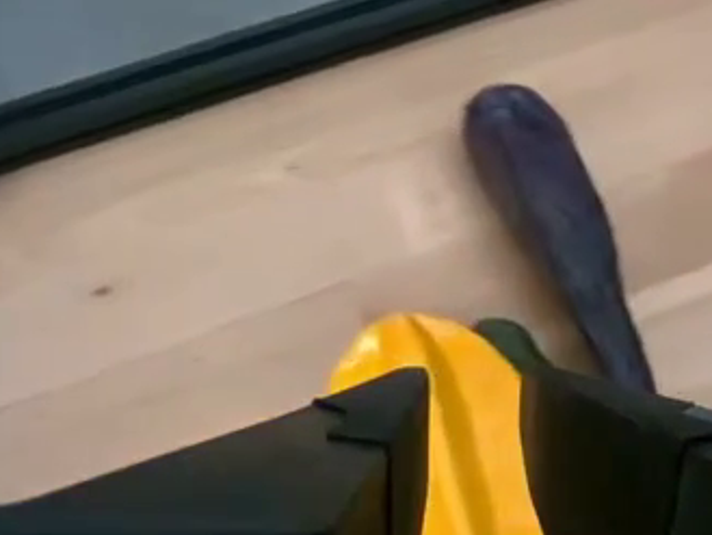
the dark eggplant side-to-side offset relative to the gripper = right: 41 mm
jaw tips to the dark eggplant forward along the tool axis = 148 mm
